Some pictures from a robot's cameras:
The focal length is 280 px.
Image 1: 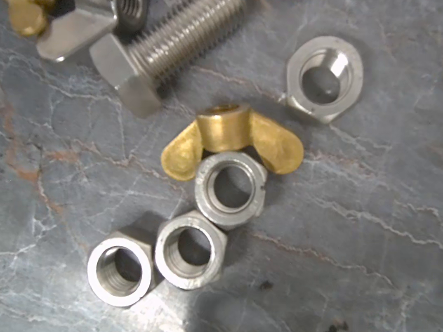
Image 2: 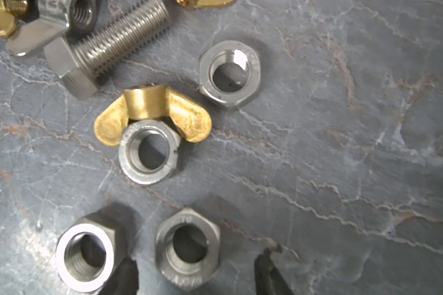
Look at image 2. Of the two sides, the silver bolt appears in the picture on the left.
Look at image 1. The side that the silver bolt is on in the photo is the left.
